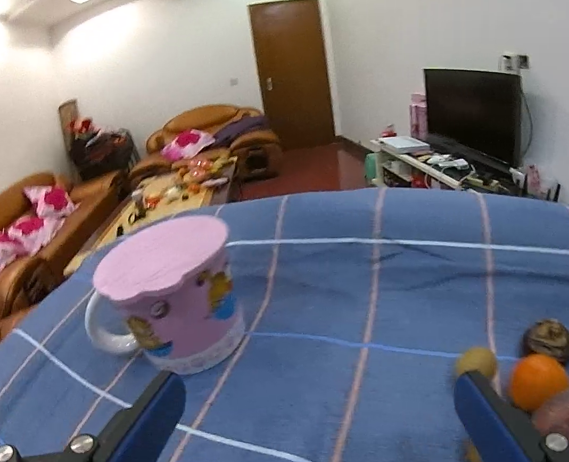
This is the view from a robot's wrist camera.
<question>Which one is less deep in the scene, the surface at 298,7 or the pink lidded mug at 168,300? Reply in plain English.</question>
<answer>Between the surface at 298,7 and the pink lidded mug at 168,300, the one more in the foreground is the pink lidded mug at 168,300.</answer>
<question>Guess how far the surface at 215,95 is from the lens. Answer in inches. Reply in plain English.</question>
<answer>The z-distance from the camera to the surface at 215,95 is 149.9 inches.</answer>
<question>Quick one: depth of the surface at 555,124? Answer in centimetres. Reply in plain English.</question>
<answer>Along the camera's viewing axis, the surface at 555,124 is 100.4 centimetres out.</answer>
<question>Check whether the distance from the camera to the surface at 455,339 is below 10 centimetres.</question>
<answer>Nope.</answer>
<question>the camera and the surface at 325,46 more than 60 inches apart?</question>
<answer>Yep.</answer>
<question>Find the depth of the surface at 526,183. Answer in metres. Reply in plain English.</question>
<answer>The camera is separated from the surface at 526,183 by 1.077 metres.</answer>
